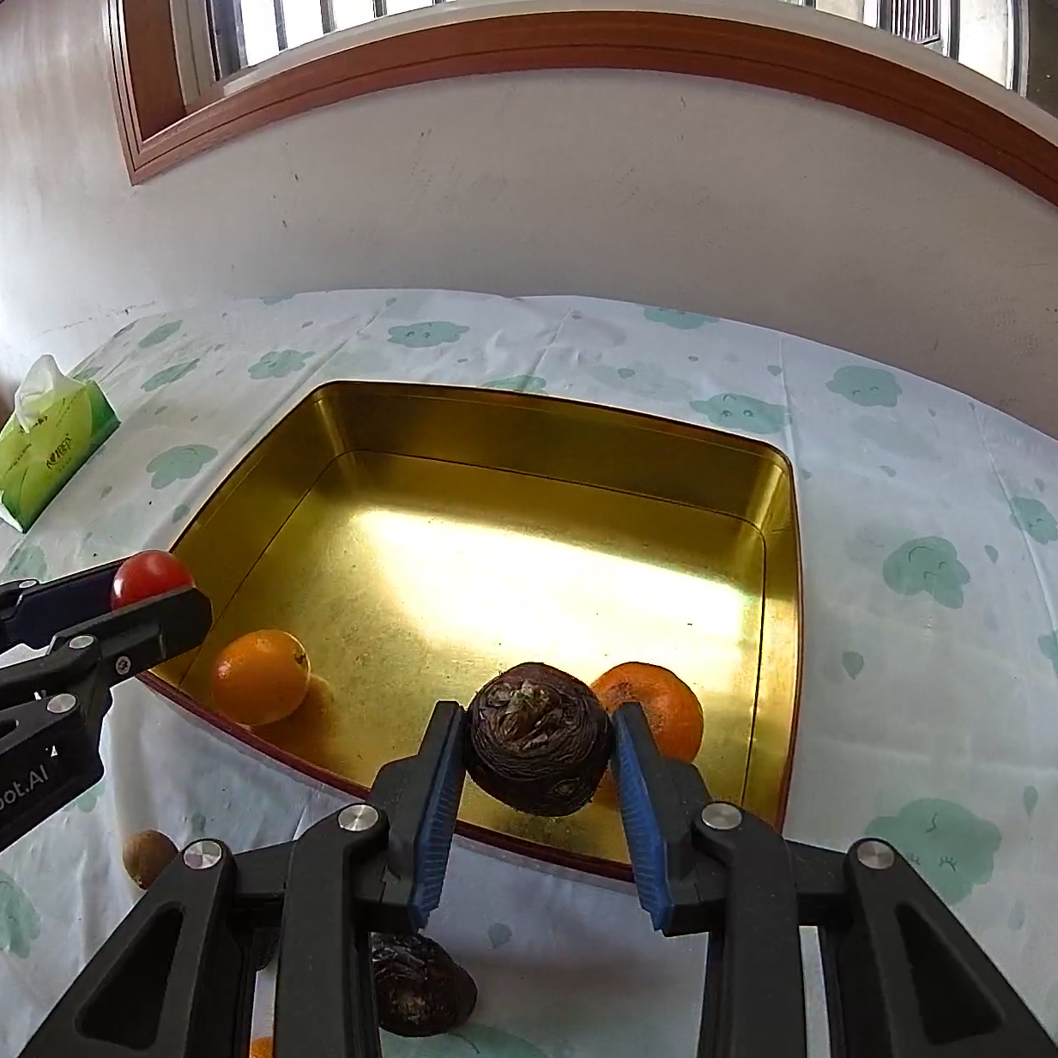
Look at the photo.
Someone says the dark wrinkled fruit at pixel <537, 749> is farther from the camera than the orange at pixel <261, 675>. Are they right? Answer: no
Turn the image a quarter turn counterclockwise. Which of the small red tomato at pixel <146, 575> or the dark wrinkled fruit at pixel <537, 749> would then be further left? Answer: the small red tomato
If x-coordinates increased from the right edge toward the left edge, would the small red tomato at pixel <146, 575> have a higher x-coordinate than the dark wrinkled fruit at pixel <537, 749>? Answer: yes
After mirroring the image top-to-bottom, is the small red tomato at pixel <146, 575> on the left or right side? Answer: left
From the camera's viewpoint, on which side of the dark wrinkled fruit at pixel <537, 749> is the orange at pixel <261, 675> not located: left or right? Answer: right
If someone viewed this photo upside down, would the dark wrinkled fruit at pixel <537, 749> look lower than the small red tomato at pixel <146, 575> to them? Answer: no
